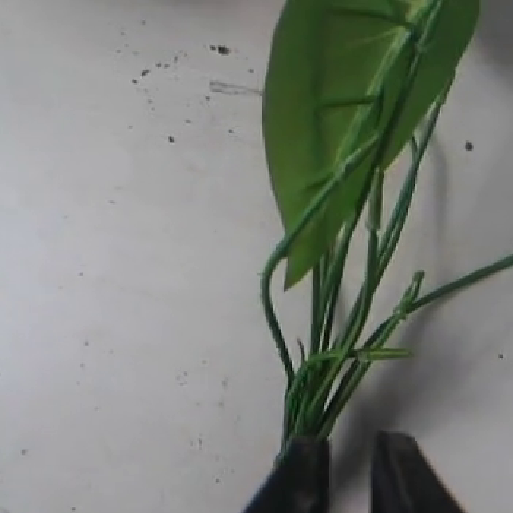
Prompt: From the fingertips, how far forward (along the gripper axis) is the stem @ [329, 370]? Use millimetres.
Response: 139 mm

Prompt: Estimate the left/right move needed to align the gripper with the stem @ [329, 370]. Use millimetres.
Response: left by 7 mm

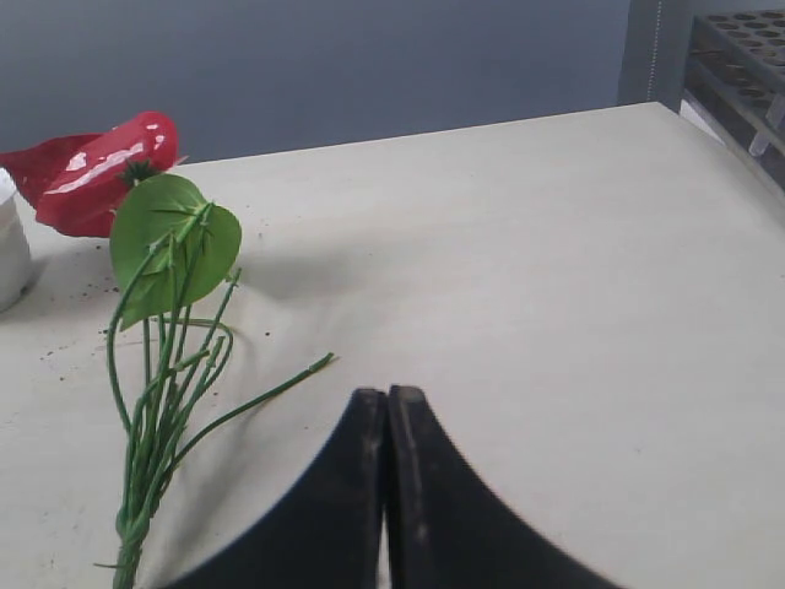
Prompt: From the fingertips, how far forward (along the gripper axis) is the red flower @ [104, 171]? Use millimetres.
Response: 292 mm

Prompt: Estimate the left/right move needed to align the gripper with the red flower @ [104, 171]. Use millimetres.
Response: left by 181 mm

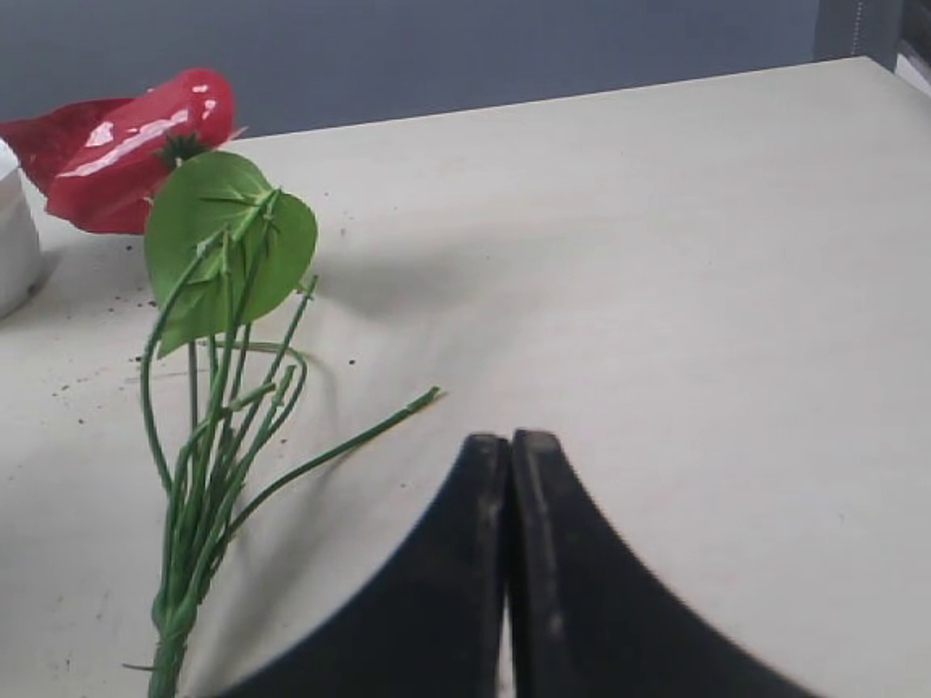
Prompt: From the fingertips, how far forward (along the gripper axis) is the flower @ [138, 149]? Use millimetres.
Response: 326 mm

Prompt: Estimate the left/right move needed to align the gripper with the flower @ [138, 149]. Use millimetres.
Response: left by 197 mm

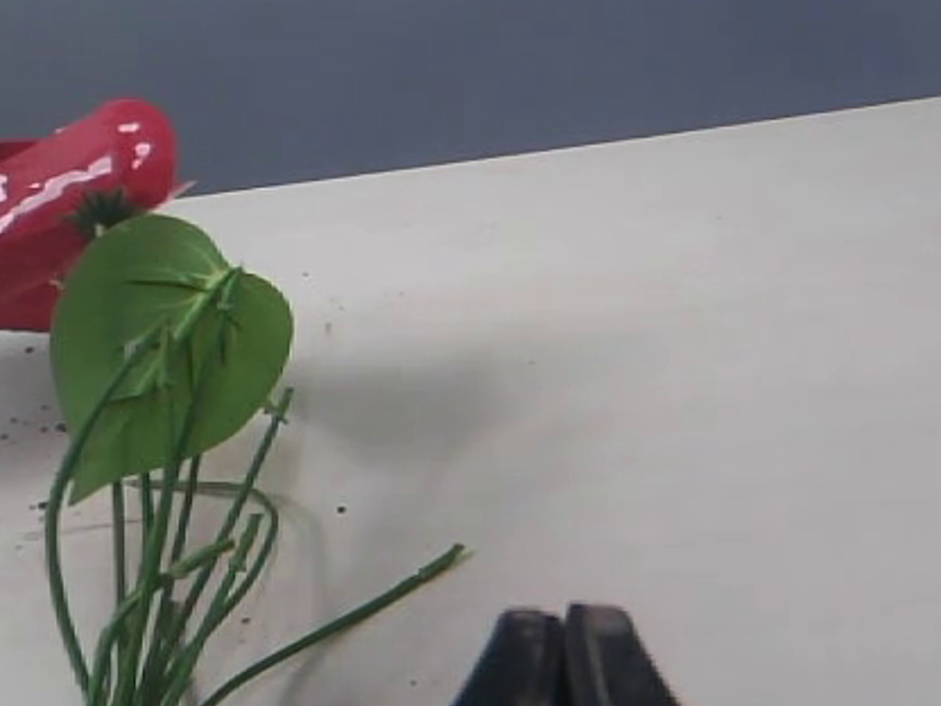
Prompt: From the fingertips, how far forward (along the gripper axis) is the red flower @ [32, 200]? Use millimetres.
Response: 316 mm

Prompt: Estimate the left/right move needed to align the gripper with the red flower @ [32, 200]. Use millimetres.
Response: left by 195 mm

